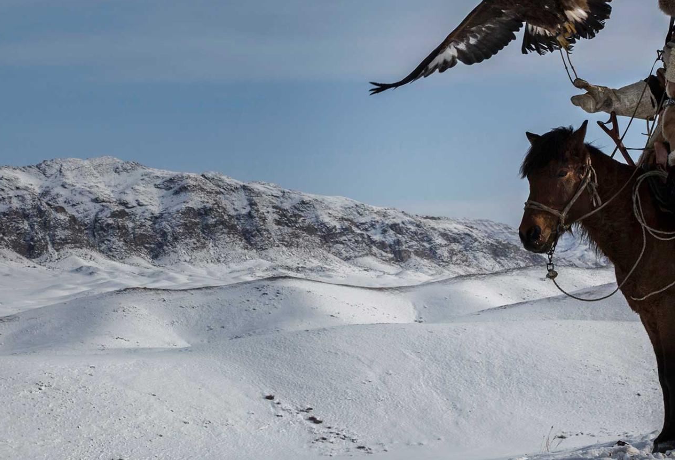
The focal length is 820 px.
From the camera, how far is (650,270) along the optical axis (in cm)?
613

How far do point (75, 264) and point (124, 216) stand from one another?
12.8 m

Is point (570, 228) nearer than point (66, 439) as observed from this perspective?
Yes

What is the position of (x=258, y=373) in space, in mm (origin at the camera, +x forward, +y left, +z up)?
(16979, 1564, -2866)

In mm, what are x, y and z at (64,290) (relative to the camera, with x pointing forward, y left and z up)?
(50081, 15814, -3451)

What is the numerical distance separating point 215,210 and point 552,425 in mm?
67193

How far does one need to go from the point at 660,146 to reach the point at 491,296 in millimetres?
30952

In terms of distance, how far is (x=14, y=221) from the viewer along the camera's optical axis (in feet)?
249

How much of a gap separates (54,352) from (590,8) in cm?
1546

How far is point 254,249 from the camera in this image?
2998 inches

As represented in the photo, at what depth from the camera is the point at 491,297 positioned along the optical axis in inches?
1433

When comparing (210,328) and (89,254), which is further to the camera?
(89,254)

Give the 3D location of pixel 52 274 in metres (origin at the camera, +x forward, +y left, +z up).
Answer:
(61.66, 20.33, -3.08)

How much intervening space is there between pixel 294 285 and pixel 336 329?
1102 cm

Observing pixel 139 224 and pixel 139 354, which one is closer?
pixel 139 354

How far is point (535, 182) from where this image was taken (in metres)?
6.02

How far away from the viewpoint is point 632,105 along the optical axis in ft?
20.8

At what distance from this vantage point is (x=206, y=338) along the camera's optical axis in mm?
26555

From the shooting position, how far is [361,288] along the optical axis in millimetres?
34186

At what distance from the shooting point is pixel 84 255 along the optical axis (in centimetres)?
7197

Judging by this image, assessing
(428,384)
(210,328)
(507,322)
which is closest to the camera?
(428,384)

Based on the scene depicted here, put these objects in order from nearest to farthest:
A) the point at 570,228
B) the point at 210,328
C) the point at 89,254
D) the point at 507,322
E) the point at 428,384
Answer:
the point at 570,228, the point at 428,384, the point at 507,322, the point at 210,328, the point at 89,254

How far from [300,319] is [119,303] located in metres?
6.16
